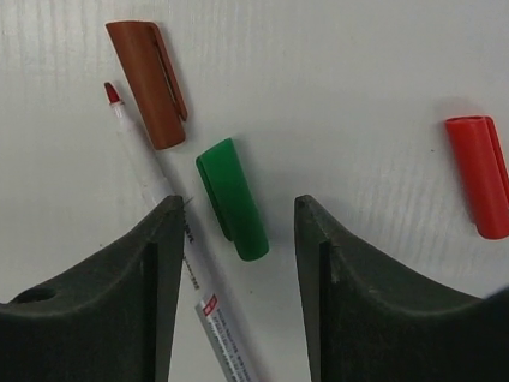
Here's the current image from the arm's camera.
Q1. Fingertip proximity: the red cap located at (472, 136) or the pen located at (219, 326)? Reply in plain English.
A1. I'd say the pen.

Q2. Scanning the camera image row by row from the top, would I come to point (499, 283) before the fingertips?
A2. No.

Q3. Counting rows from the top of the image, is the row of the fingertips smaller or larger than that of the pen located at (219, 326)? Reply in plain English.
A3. The row number is smaller for the fingertips.

